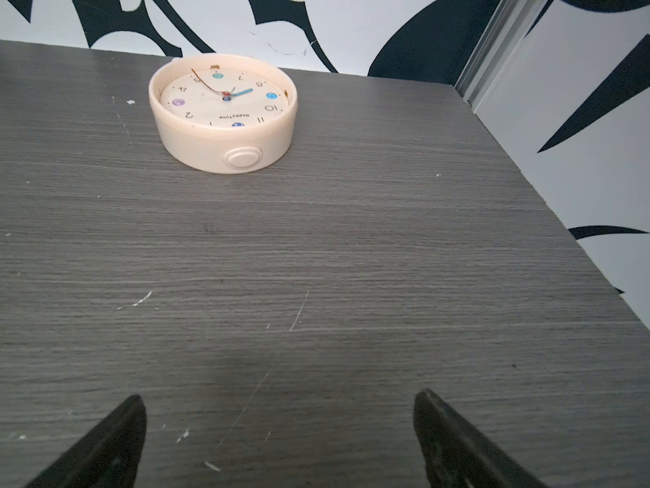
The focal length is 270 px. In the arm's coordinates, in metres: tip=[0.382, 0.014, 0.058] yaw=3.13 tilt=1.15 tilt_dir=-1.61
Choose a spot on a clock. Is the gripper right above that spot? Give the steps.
Clock: pixel (224, 114)
Going straight down, the gripper lands at: (280, 421)
Error right in the image ≈ -0.051 m
Error up in the image ≈ 0.200 m
Image right, in the arm's axes = (cos(yaw), sin(yaw)) = (cos(3.13), sin(3.13)) = (-1.000, 0.012)
Image up, in the arm's axes = (-sin(yaw), cos(yaw)) = (-0.012, -1.000)
Move = error right * image right + error up * image up = -0.051 * (-1.000, 0.012) + 0.200 * (-0.012, -1.000) = (0.049, -0.201) m
Goal = tip + move = (0.382, 0.014) + (0.049, -0.201) = (0.431, -0.187) m
Distance to move = sqrt(0.049^2 + (-0.201)^2) = 0.207 m
Lined up (within 0.02 m)? 0.207 >= 0.02, so no
